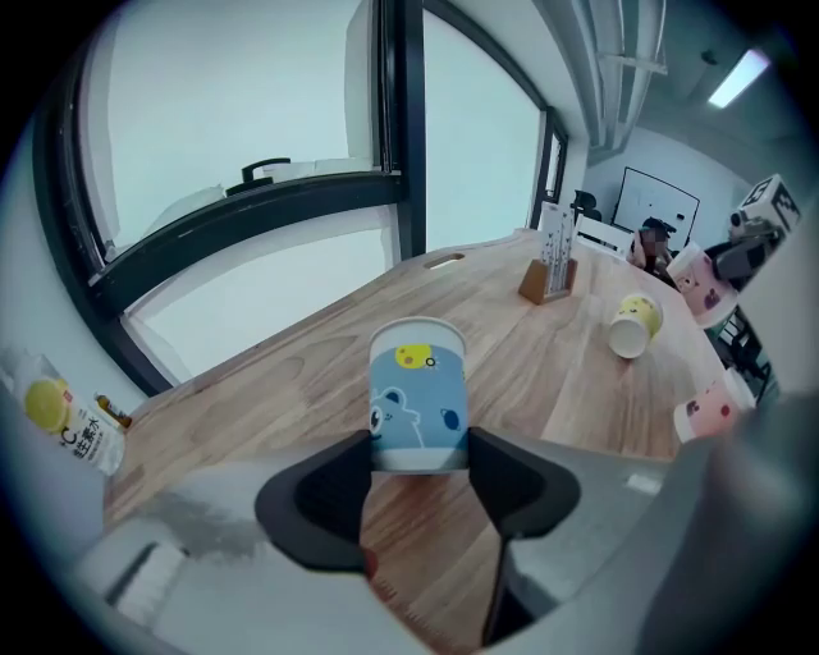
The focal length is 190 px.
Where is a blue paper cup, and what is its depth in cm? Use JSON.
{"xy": [419, 417], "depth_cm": 8.6}
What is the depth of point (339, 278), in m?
0.605
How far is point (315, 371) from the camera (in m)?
0.178
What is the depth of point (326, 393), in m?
0.160
